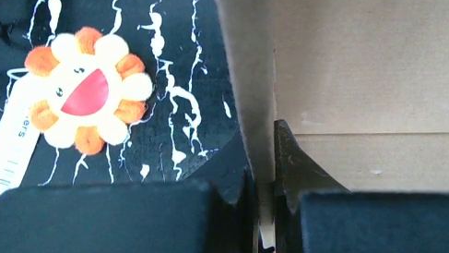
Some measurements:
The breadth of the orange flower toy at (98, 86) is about 7 cm.
